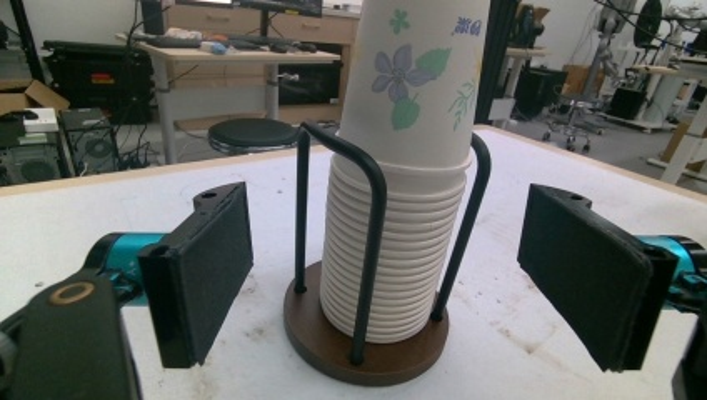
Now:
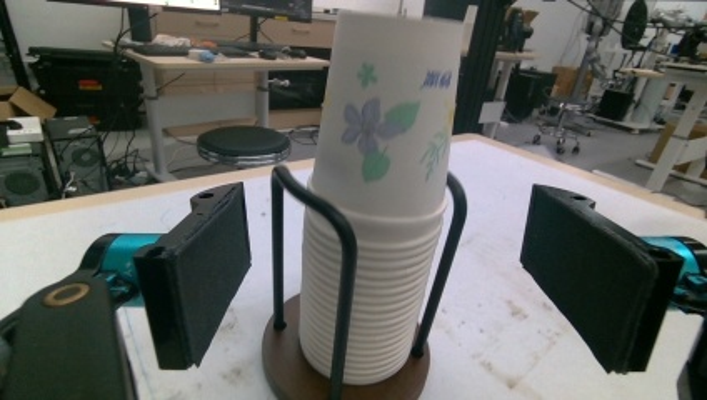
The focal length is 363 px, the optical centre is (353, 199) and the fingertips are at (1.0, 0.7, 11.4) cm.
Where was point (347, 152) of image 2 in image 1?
[377, 100]
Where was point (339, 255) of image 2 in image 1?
[368, 205]
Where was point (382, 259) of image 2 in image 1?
[409, 210]
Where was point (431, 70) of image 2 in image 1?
[462, 17]
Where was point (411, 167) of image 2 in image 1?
[440, 114]
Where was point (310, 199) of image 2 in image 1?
[341, 144]
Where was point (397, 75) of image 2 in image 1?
[429, 20]
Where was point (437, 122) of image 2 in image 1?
[467, 71]
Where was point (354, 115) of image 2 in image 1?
[385, 63]
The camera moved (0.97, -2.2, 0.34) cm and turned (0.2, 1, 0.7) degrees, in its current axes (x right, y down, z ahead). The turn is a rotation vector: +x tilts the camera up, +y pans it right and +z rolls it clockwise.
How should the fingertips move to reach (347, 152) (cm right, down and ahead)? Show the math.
Match in image 1: (377, 100)
Lens distortion: small
With the camera's turn undone = (377, 100) rotated by (-0.2, -1, -0.7) degrees = (369, 101)
Shift in y = 101 - 152 = -51 px
Pixels from centre = 101 - 199 = -98 px
Depth = (focal length * move down - pixels from centre * move ahead) / shift = (363 * (-2.2) - (-98) * 0.34) / (-51) = (-798.6 - (-33.32)) / (-51) = -765.28 / (-51) = 15.0 cm
Right of the camera = (x - centre x) * depth / focal length = (347 - 353) * 15.0 / 363 = -0.2 cm
Down from the camera = (y - centre y) * depth / focal length = (152 - 199) * 15.0 / 363 = -1.9 cm
Offset = (right, down, depth) - fingertips = (-0.2, -1.9, 15.0) - (1.0, 0.7, 11.4) = (-1.2, -2.6, 3.6) cm
Would closing now pinch that exact spot? no
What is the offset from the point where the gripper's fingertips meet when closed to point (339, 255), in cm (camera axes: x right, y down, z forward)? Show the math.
Match in image 1: (368, 205)
Lens distortion: small
With the camera's turn undone = (368, 205) rotated by (-0.2, -1, -0.7) degrees = (362, 206)
Shift in y = 206 - 255 = -49 px
Pixels from centre = 206 - 199 = 7 px
Depth = (focal length * move down - pixels from centre * move ahead) / shift = (363 * (-2.2) - 7 * 0.34) / (-49) = (-798.6 - 2.38) / (-49) = -800.98 / (-49) = 16.3 cm
Right of the camera = (x - centre x) * depth / focal length = (339 - 353) * 16.3 / 363 = -0.6 cm
Down from the camera = (y - centre y) * depth / focal length = (255 - 199) * 16.3 / 363 = 2.5 cm
Offset = (right, down, depth) - fingertips = (-0.6, 2.5, 16.3) - (1.0, 0.7, 11.4) = (-1.6, 1.8, 4.9) cm
Would closing now pinch that exact spot? no
